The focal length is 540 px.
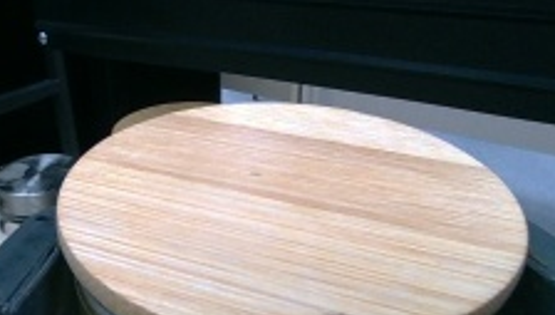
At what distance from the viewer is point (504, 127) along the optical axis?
1.485m

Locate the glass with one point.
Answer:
(291,236)

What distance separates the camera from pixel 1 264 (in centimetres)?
7.1

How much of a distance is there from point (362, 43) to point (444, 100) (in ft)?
0.170

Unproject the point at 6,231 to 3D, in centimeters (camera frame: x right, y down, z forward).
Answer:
(-16.2, 4.4, 30.4)

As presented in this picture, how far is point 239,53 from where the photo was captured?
0.330 m

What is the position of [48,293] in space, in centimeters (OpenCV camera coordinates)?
(-3.2, 1.9, 7.1)

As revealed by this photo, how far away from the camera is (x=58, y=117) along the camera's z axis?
426mm

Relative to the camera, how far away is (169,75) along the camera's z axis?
1403mm

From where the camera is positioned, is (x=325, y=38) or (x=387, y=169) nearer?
(x=387, y=169)

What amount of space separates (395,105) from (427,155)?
1.564 metres

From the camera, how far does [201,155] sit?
2.98 inches

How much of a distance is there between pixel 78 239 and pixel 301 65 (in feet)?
0.881

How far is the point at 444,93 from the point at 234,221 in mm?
247

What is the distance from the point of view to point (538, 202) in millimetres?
1906

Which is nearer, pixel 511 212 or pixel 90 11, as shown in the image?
pixel 511 212

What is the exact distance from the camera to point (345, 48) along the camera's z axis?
11.92 inches
